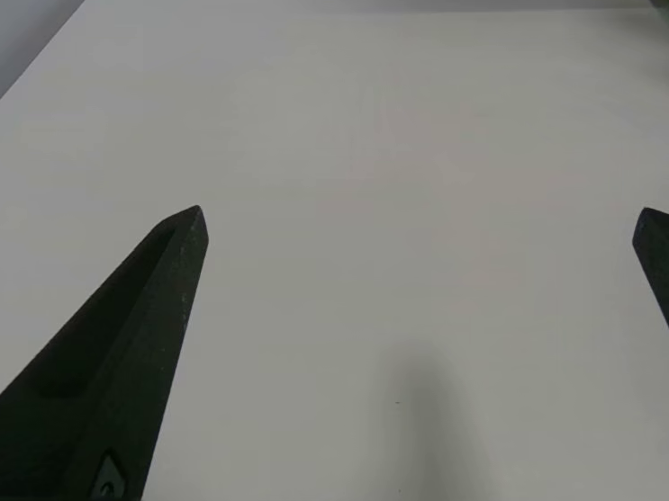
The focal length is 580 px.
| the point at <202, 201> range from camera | 27.0 centimetres |
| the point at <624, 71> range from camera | 32.4 centimetres |
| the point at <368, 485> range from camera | 17.3 centimetres |
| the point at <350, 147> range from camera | 29.1 centimetres |
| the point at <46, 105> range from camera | 34.0 centimetres |
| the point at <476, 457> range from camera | 17.6 centimetres |
